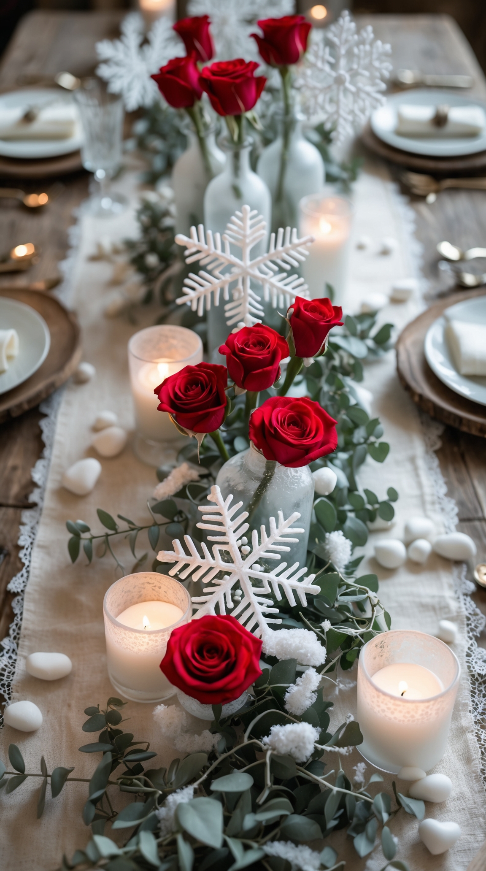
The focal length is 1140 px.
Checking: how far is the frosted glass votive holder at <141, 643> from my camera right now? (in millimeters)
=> approx. 756 millimeters
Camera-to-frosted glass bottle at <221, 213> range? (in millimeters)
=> approx. 983 millimeters
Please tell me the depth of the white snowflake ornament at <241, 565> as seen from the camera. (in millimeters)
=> approx. 747 millimeters
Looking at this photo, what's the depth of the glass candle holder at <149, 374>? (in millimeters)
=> approx. 955 millimeters
